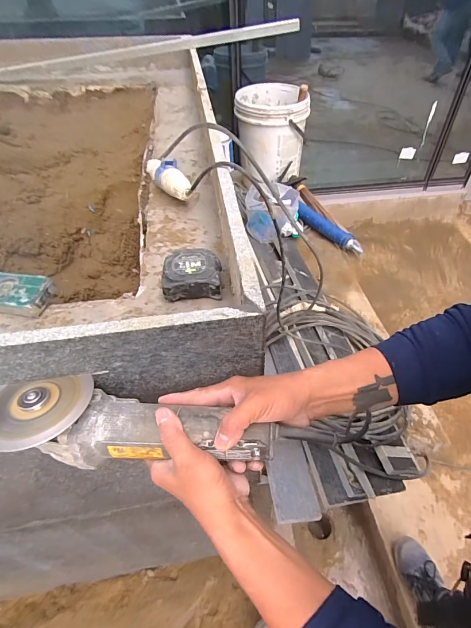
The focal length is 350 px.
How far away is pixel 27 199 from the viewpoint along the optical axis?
909 mm

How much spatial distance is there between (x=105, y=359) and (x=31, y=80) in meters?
1.551

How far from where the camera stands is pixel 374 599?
1.121 meters

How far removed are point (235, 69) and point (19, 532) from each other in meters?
2.336

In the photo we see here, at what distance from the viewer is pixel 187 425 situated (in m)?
0.340

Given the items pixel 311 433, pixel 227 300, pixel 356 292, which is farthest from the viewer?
pixel 356 292

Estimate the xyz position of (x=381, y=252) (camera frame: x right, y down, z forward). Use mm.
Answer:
(999, -411, 2338)

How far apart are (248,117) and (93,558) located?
61.60 inches

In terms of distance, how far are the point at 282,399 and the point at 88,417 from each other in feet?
0.637

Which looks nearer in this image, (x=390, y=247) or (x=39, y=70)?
(x=39, y=70)

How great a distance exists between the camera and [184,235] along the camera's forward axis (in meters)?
0.646

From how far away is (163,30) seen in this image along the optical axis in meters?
1.899

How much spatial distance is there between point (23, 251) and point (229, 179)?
497mm

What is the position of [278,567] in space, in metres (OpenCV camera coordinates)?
(0.038, 0.218, 0.282)

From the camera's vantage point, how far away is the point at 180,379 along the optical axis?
1.345 ft

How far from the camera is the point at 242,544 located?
29.3 centimetres

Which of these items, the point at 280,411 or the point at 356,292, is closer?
the point at 280,411

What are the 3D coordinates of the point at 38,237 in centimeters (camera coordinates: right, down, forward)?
(-44.8, -17.0, 83.8)

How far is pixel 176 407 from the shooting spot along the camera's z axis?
1.212 ft

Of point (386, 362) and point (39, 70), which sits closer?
point (386, 362)

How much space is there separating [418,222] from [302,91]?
5.219 feet

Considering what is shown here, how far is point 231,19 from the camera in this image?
7.035ft

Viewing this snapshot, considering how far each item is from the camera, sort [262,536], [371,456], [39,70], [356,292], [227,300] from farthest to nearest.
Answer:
[39,70] → [356,292] → [371,456] → [227,300] → [262,536]
